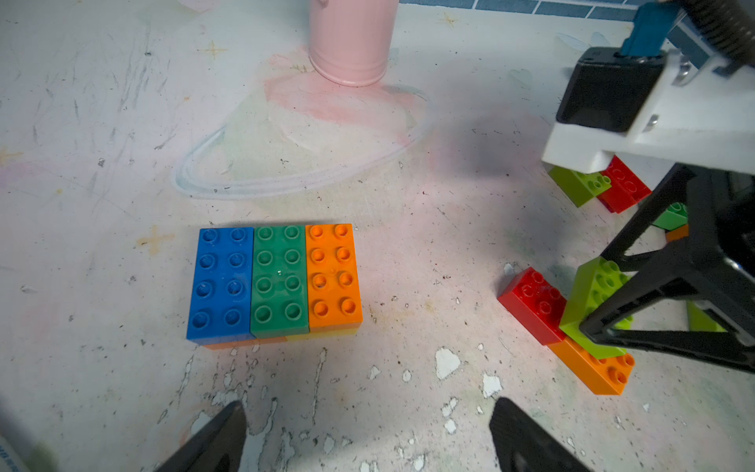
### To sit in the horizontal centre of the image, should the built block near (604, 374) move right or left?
left

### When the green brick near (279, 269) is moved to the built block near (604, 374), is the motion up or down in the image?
down

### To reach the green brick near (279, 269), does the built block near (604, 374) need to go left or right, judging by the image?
left

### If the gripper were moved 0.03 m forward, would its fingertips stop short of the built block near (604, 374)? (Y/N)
Y

